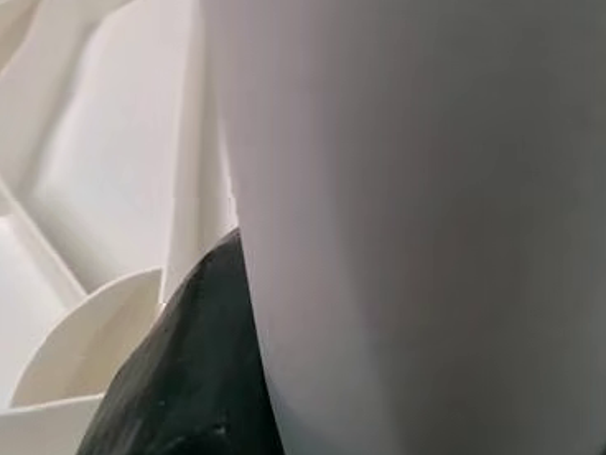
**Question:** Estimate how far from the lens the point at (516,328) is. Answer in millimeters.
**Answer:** 50

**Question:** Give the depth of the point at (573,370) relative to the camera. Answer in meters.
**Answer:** 0.053

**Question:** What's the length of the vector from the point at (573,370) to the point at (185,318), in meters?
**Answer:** 0.037

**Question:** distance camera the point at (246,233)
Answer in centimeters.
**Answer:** 5.9

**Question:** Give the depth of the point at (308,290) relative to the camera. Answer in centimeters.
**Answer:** 5.4

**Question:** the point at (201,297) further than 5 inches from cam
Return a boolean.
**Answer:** False

